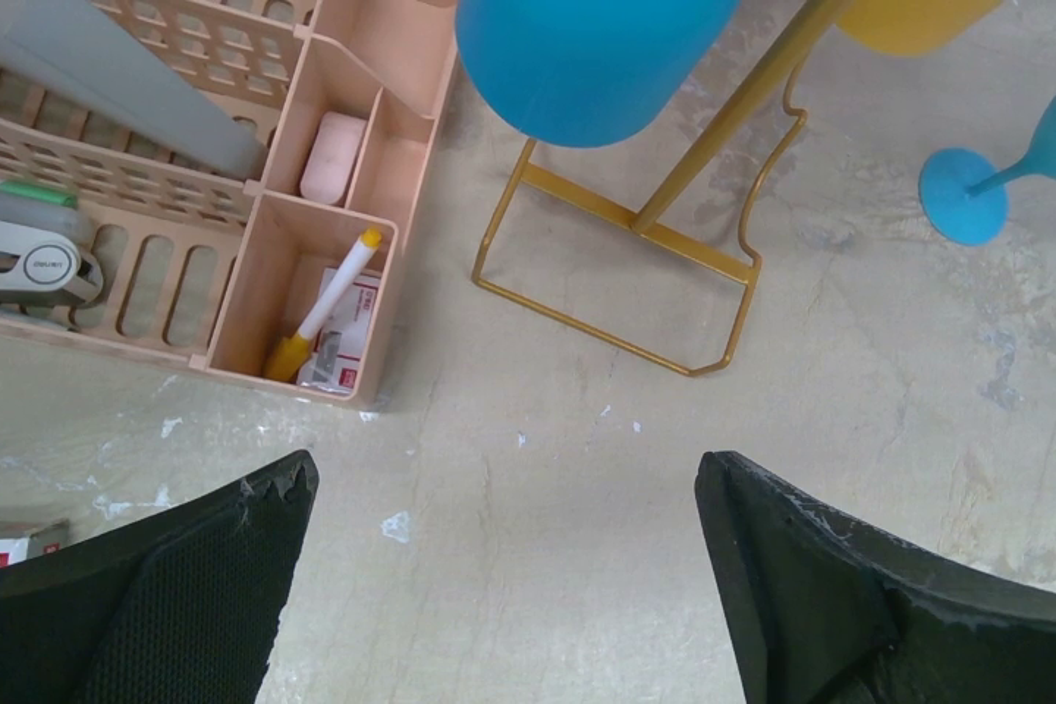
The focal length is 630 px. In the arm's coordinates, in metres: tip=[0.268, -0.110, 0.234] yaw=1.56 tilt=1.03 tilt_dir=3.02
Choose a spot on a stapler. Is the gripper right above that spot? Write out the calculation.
Stapler: pixel (22, 264)
Going straight down, the gripper lands at: (466, 472)
Gap right in the image ≈ -0.220 m
Gap up in the image ≈ 0.097 m
Image right, in the arm's axes = (cos(yaw), sin(yaw)) = (cos(1.56), sin(1.56)) = (0.011, 1.000)
Image up, in the arm's axes = (-sin(yaw), cos(yaw)) = (-1.000, 0.011)
Move = gap right × image right + gap up × image up = -0.220 × (0.011, 1.000) + 0.097 × (-1.000, 0.011) = (-0.099, -0.219) m
New position = tip + move = (0.268, -0.110) + (-0.099, -0.219) = (0.169, -0.329) m
Length of the move = √((-0.099)² + (-0.219)²) = 0.240 m
Lined up (within 0.02 m)? 0.240 ≥ 0.02, so no
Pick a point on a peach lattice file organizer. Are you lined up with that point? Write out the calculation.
Peach lattice file organizer: pixel (211, 245)
Going straight down, the gripper lands at: (466, 472)
Gap right in the image ≈ -0.144 m
Gap up in the image ≈ 0.121 m
Image right, in the arm's axes = (cos(yaw), sin(yaw)) = (cos(1.56), sin(1.56)) = (0.011, 1.000)
Image up, in the arm's axes = (-sin(yaw), cos(yaw)) = (-1.000, 0.011)
Move = gap right × image right + gap up × image up = -0.144 × (0.011, 1.000) + 0.121 × (-1.000, 0.011) = (-0.123, -0.143) m
New position = tip + move = (0.268, -0.110) + (-0.123, -0.143) = (0.145, -0.253) m
Length of the move = √((-0.123)² + (-0.143)²) = 0.189 m
Lined up (within 0.02 m)? 0.189 ≥ 0.02, so no
